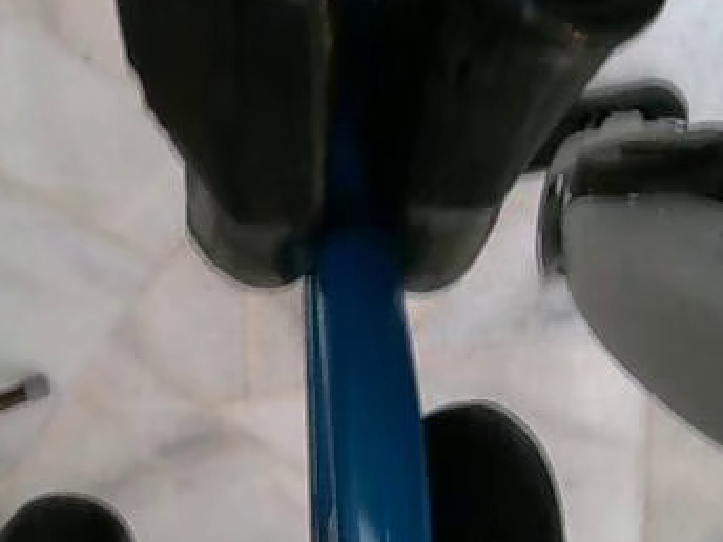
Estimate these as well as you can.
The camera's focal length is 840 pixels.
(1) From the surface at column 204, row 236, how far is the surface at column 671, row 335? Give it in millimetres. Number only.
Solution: 249
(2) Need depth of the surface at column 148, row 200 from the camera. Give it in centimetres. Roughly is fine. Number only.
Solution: 76
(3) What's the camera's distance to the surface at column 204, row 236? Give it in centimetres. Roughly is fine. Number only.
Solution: 9
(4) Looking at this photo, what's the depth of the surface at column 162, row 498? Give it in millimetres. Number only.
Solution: 894
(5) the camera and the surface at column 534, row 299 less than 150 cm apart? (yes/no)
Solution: Yes
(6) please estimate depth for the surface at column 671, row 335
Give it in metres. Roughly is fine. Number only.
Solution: 0.30
